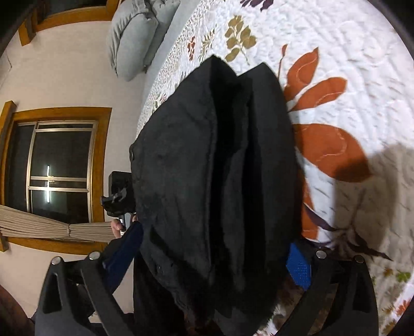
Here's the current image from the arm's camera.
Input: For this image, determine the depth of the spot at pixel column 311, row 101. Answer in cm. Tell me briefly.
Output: Close to 9.1 cm.
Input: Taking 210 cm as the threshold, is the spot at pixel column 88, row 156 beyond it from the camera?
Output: no
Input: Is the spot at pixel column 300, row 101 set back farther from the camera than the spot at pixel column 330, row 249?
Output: yes
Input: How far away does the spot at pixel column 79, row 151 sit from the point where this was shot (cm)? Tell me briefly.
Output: 136.3 cm or so.
